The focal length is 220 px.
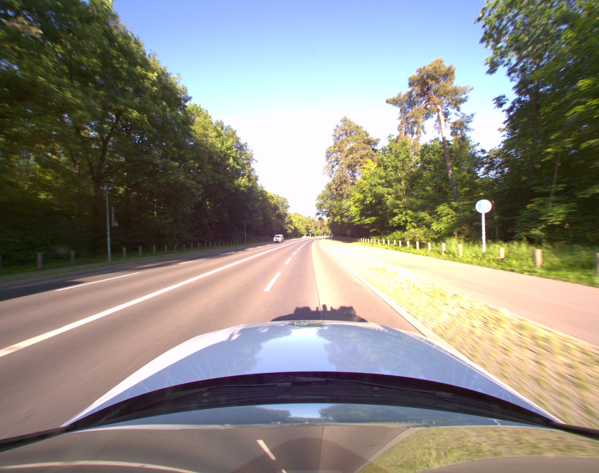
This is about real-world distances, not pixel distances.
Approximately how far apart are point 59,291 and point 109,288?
1100 mm

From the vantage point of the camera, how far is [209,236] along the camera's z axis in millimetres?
34573

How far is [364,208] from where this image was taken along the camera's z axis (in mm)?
30284

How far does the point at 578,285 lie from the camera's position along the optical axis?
603 cm

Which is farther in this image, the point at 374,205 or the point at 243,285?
the point at 374,205

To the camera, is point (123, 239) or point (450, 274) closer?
point (450, 274)

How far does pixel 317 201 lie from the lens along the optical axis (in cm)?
6923

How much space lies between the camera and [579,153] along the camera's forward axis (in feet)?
32.1

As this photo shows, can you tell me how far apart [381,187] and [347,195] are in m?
19.2

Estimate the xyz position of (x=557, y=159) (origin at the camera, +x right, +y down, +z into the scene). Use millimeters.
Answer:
(11920, -3489, 10507)

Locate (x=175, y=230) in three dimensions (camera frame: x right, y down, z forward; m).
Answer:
(-14.56, -0.57, 25.37)

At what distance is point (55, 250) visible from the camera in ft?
48.3

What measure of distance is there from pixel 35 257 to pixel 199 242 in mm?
20682

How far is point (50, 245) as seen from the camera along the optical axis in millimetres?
15730

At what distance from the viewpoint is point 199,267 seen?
11071 millimetres

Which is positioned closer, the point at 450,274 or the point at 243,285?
the point at 243,285

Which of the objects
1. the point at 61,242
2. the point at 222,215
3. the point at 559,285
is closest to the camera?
the point at 559,285

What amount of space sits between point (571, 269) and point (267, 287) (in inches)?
370

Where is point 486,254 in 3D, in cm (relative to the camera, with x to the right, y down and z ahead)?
(884, 93, 1085)

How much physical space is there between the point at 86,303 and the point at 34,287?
11.5ft

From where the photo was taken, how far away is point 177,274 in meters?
8.99

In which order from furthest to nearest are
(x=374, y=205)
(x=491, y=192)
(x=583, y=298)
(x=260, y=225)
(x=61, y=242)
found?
(x=260, y=225), (x=374, y=205), (x=61, y=242), (x=491, y=192), (x=583, y=298)

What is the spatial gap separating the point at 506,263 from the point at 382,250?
10.6 m
